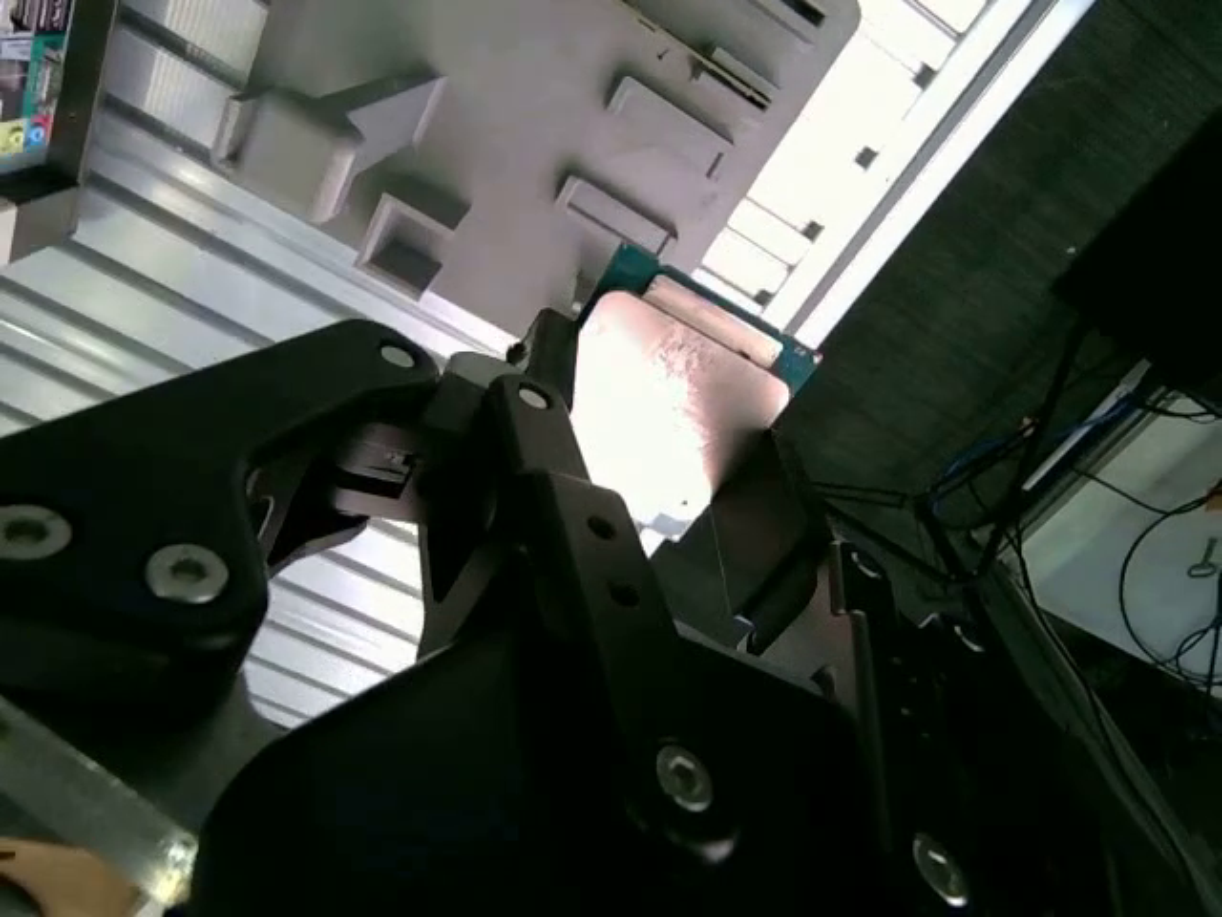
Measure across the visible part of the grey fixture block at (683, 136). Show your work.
Physical size ≈ 5.3 cm
Edge pixels: (616, 93), (720, 160)
Size in pixels = sqrt((720 - 616)^2 + (160 - 93)^2) = 124 px
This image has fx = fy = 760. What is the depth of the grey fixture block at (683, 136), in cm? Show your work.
Distance = focal length * physical size / size in pixels = 760 * 5.3 / 124 = 32.5 cm
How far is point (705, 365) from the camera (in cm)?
14.6
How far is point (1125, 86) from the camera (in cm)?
105.6
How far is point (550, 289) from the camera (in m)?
0.379
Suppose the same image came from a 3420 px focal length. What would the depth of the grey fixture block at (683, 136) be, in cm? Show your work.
Distance = focal length * physical size / size in pixels = 3420 * 5.3 / 124 = 146.2 cm
